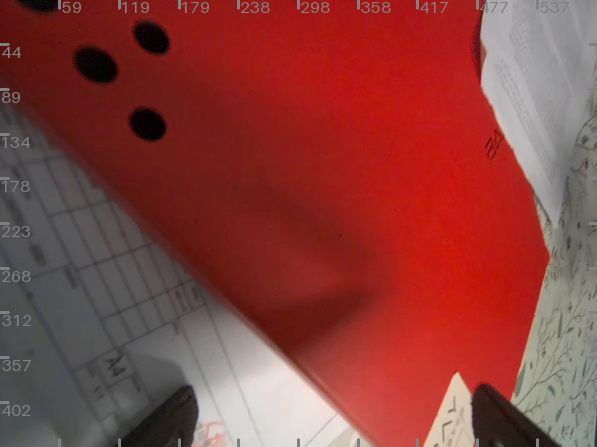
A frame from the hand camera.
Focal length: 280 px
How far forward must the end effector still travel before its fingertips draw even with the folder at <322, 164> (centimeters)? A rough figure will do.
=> 5 centimeters
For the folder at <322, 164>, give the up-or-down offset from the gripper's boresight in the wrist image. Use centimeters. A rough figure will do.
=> up: 6 centimeters
